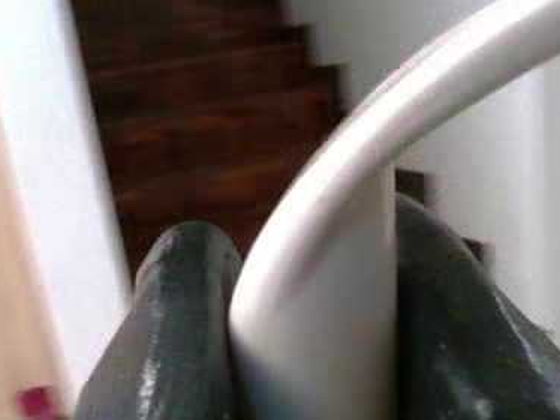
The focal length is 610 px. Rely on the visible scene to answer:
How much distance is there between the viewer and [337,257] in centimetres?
6.1

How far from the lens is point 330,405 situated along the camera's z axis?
66mm

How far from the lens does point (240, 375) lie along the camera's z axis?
6.7cm

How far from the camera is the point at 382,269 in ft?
0.210
